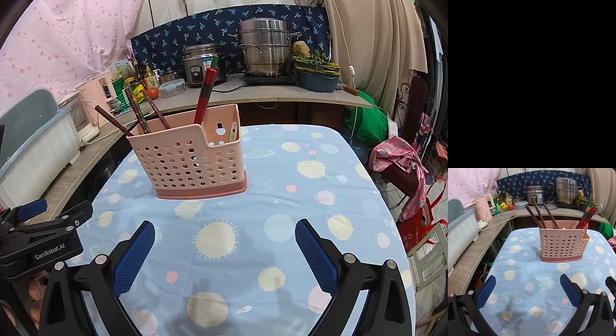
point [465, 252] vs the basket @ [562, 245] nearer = the basket @ [562, 245]
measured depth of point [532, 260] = 32.2 cm
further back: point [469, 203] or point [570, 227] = point [469, 203]
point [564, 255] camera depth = 27.7 cm
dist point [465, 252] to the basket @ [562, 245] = 45.8 cm
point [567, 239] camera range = 22.7 cm
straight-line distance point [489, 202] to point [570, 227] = 73.7 cm
